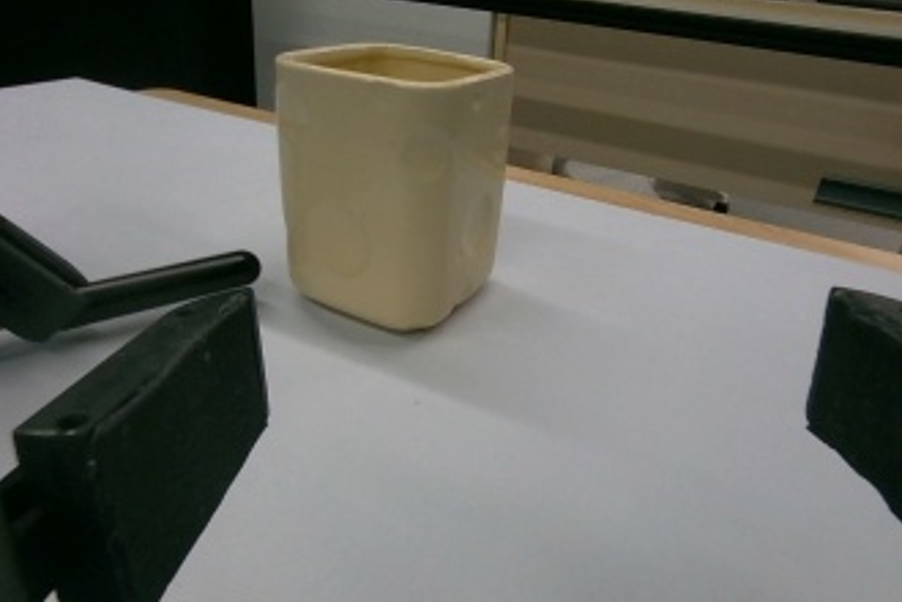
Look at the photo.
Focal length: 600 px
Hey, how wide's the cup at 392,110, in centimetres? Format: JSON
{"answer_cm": 9.5}
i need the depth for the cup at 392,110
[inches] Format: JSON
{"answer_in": 8.3}
